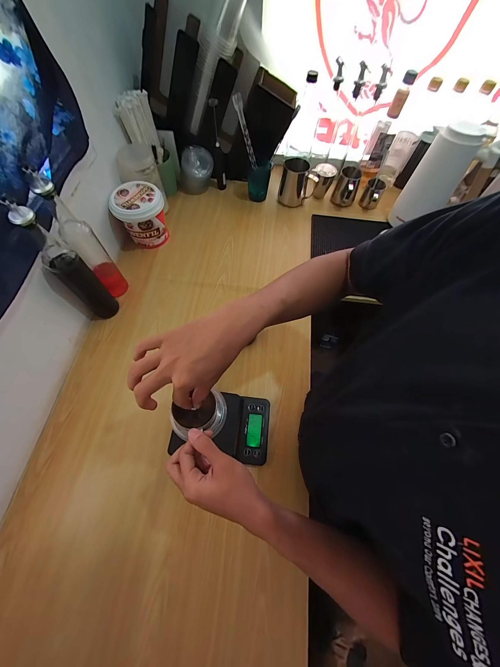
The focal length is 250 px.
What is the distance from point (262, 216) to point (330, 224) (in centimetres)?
22.3

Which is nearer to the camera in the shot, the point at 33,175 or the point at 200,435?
the point at 200,435

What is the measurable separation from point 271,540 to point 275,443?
22.4 cm

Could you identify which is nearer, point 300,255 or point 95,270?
point 95,270

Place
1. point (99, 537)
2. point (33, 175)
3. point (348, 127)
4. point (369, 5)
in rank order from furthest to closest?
1. point (348, 127)
2. point (369, 5)
3. point (99, 537)
4. point (33, 175)

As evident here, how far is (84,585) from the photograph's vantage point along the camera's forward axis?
0.416m

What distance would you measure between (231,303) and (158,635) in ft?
1.809

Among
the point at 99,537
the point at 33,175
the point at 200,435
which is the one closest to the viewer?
the point at 200,435

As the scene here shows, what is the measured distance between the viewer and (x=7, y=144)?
1.267ft

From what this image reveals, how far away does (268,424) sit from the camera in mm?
527

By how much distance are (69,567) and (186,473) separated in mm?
329

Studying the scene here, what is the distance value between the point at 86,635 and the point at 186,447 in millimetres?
364

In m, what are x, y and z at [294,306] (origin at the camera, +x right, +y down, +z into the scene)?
(0.063, -0.039, 0.353)

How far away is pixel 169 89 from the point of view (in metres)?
0.733

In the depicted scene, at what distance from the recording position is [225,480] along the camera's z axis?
30.9 centimetres

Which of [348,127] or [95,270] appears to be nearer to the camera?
[95,270]

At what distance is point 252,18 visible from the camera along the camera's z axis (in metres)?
0.602

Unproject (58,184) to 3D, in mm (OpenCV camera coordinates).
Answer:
(-390, -304, 511)

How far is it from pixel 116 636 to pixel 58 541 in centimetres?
17.3

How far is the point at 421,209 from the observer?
76.2 cm

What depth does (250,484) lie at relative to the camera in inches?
12.48

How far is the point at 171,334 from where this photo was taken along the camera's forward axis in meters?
0.300

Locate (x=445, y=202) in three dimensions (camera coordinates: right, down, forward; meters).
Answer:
(0.580, -0.387, 0.742)
